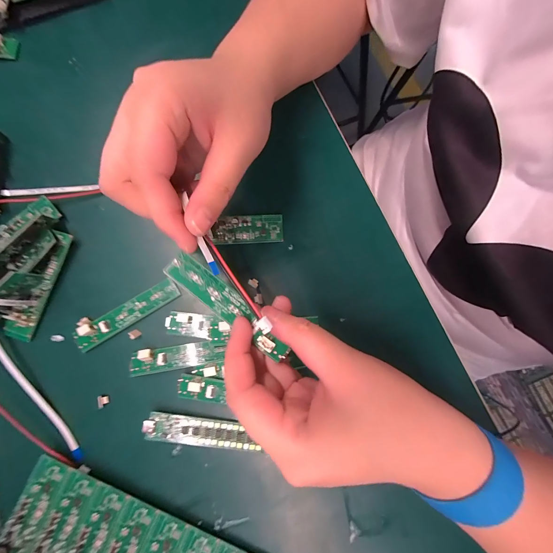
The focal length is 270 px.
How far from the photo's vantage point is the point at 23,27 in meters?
0.27

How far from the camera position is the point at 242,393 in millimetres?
124

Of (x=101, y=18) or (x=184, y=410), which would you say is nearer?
(x=184, y=410)

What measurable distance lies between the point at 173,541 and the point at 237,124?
257mm

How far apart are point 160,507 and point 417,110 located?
0.51m

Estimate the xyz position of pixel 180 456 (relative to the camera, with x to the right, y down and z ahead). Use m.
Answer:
(-0.069, 0.130, 0.195)

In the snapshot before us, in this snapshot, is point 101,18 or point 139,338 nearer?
point 139,338

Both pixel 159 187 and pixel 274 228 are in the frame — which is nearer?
pixel 159 187

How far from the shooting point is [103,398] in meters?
0.20

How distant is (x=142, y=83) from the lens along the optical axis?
0.12 meters

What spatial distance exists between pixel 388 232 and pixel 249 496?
227 mm

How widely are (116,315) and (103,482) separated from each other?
11.3 centimetres

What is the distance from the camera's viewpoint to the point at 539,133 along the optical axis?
15.7 cm

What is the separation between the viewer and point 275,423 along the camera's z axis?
0.12 meters

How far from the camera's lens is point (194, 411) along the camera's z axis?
0.20 metres

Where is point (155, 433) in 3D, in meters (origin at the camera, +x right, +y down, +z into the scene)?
(-0.084, 0.109, 0.188)

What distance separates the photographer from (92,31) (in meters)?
0.27

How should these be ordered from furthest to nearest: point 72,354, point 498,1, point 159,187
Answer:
point 72,354 > point 498,1 > point 159,187

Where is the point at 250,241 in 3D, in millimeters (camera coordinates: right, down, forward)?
(-21, -29, 219)

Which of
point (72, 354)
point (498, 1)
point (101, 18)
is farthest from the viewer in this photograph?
point (101, 18)

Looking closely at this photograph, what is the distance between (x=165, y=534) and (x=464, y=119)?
0.34 m

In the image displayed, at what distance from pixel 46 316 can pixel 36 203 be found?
9.4 cm

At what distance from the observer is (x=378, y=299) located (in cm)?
22.2
